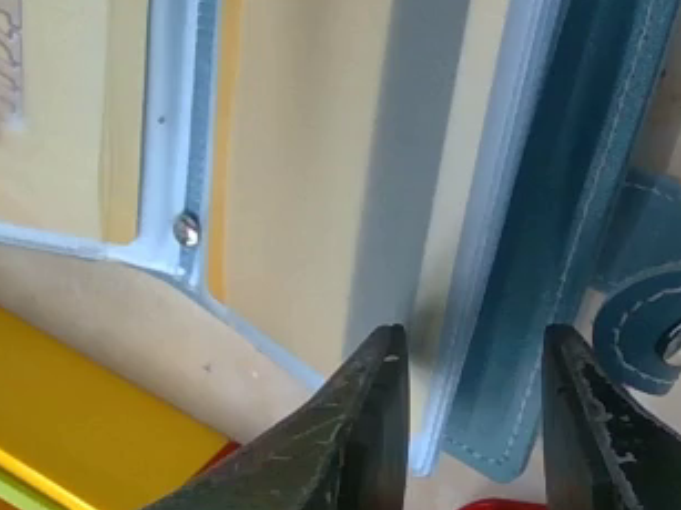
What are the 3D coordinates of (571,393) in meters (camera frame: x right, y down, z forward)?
(0.027, 0.016, 0.110)

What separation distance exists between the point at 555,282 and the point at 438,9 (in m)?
0.045

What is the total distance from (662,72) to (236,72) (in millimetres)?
69

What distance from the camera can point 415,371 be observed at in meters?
0.156

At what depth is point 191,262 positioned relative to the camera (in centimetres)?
19.0

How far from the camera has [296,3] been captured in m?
0.147

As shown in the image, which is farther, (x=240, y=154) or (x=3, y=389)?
(x=3, y=389)

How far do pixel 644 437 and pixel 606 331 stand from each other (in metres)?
0.053

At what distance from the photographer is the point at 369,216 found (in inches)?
5.97

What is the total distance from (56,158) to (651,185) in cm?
11.0

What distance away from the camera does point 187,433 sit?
0.223m

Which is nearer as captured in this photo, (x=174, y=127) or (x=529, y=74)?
(x=529, y=74)

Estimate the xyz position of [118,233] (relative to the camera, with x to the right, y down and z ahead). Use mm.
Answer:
(-41, -4, 193)

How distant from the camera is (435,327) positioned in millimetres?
150

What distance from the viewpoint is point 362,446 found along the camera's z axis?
0.096 m

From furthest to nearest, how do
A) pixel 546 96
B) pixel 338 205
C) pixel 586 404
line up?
1. pixel 338 205
2. pixel 546 96
3. pixel 586 404

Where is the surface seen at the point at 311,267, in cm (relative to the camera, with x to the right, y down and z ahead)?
(-0.4, 0.2, 16.6)

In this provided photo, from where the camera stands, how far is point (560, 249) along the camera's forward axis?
0.462ft

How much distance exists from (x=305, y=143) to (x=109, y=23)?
0.042 metres

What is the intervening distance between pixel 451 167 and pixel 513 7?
0.026 m

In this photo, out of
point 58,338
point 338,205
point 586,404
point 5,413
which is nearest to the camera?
point 586,404

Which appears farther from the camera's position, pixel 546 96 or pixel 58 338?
pixel 58 338

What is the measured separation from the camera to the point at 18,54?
177 millimetres
